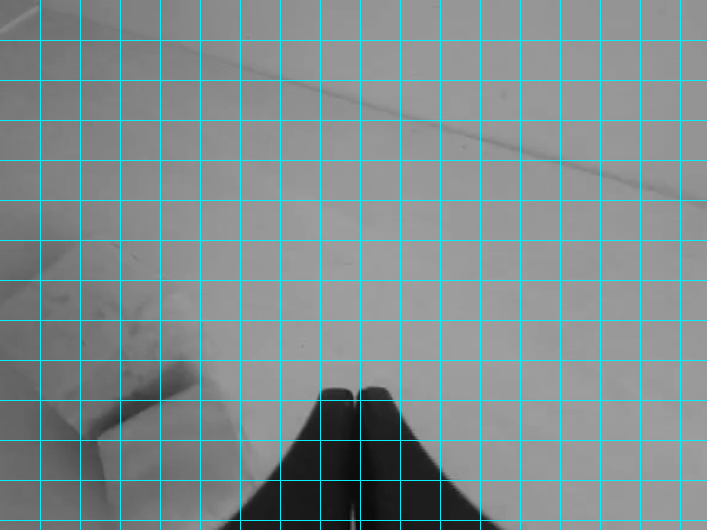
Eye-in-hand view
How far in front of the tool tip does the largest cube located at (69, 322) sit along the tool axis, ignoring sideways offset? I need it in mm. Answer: about 174 mm
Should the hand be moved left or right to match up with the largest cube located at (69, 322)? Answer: left
